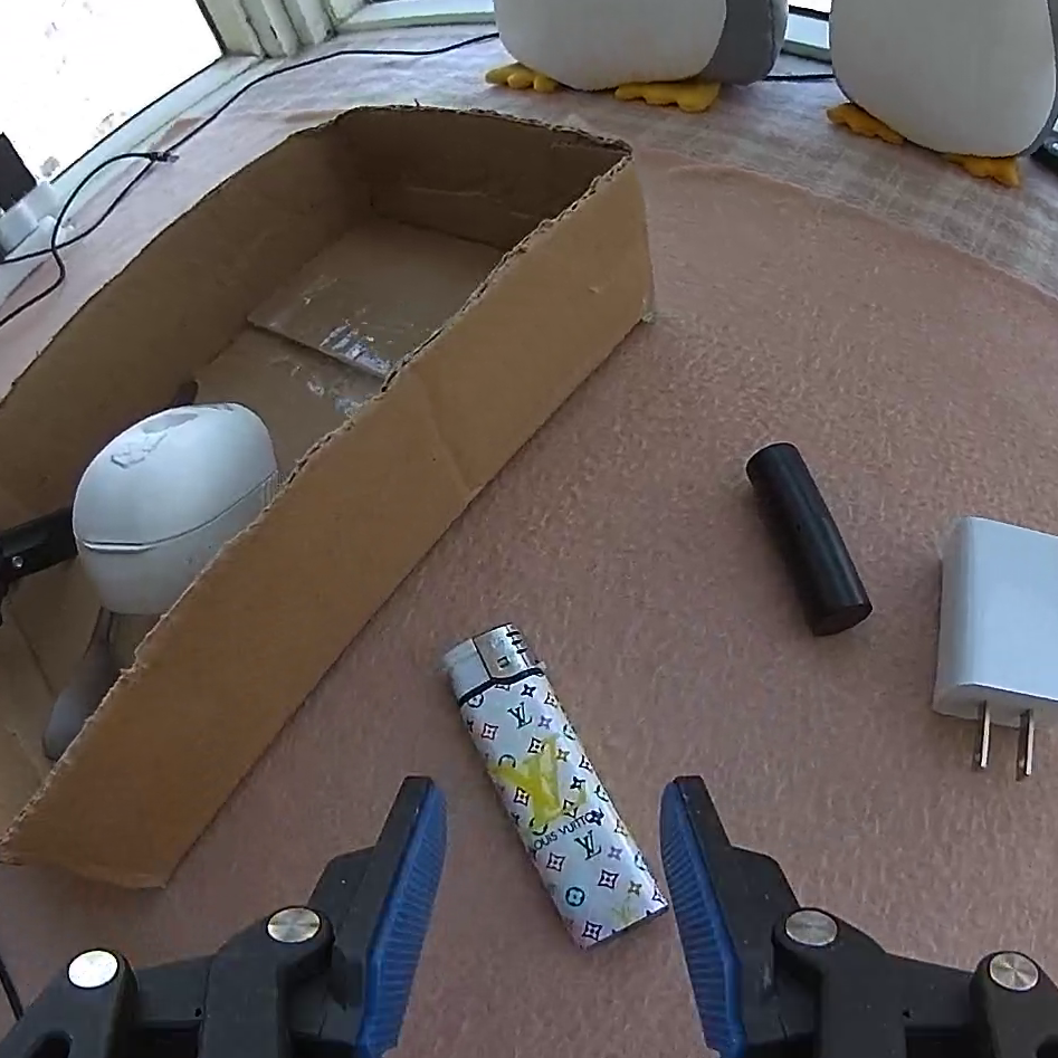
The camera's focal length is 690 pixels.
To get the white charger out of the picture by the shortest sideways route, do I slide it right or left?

Right

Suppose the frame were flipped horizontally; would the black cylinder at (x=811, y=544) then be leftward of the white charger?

No

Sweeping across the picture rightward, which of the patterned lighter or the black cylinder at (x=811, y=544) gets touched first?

The patterned lighter

